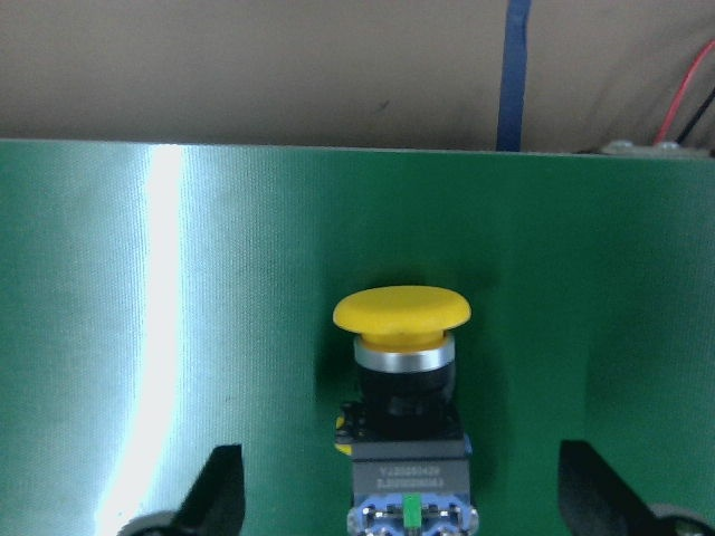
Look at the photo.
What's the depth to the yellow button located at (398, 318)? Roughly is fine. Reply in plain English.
The depth of the yellow button located at (398, 318) is 6 inches.
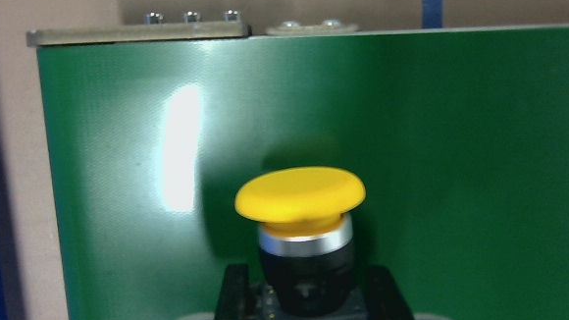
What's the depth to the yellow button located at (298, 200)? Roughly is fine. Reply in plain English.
The depth of the yellow button located at (298, 200) is 6 inches.
